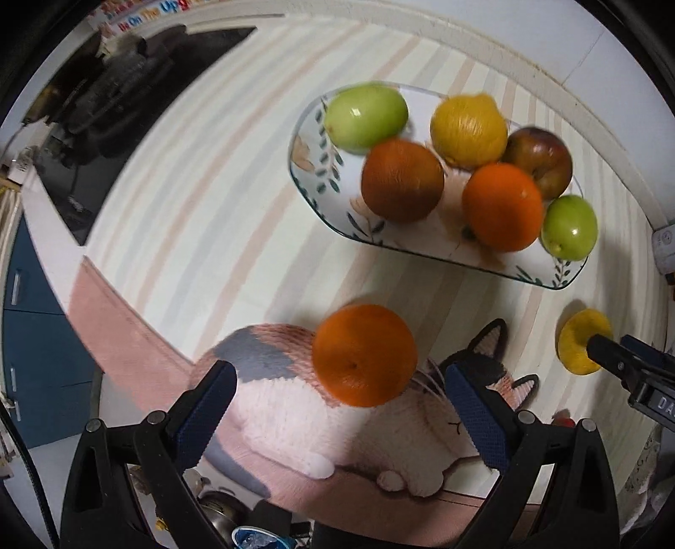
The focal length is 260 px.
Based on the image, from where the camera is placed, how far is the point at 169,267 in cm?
19.0

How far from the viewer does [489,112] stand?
0.425ft

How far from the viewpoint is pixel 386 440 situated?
6.66 inches

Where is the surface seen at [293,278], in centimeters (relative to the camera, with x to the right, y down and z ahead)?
(-3.3, -0.6, 18.5)

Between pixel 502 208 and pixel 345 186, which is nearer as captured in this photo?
pixel 502 208

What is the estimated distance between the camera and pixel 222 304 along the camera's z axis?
0.185m

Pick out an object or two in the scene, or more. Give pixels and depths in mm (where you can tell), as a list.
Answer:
- loose orange (364, 354): 131 mm
- leaf-patterned plate (312, 168): 175 mm
- pink cat mat (295, 422): 173 mm
- loose yellow lemon (580, 344)

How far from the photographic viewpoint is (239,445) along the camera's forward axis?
0.560ft

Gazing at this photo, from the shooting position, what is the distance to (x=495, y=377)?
17.2 centimetres

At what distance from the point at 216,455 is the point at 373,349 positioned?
0.560 ft

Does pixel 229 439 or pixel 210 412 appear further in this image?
pixel 229 439

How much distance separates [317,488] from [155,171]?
1.111 feet

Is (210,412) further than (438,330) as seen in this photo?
No

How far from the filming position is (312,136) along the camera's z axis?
0.176 metres

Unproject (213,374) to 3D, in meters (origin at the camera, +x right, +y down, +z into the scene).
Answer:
(-0.051, 0.035, 0.091)

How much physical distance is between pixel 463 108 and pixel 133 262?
307mm

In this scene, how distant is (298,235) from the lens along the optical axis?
0.189 m

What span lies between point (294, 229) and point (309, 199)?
0.035 meters
